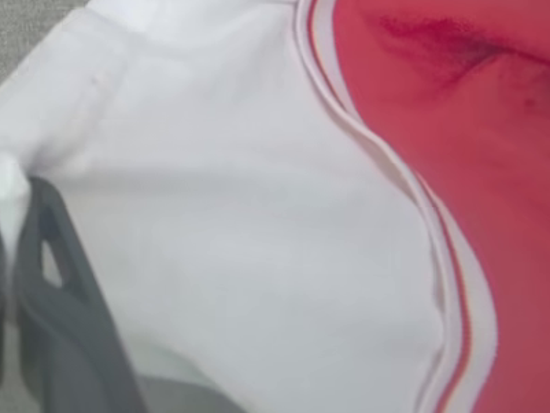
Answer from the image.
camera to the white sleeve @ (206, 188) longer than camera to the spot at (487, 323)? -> no
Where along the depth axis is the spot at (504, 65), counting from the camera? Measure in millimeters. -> roughly 234 mm
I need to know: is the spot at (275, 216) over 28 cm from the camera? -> no
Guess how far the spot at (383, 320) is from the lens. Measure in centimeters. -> roughly 19.2 cm
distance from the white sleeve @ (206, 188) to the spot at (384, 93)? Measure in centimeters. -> roughly 6.9 cm
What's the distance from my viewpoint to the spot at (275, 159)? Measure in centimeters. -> roughly 18.8 cm
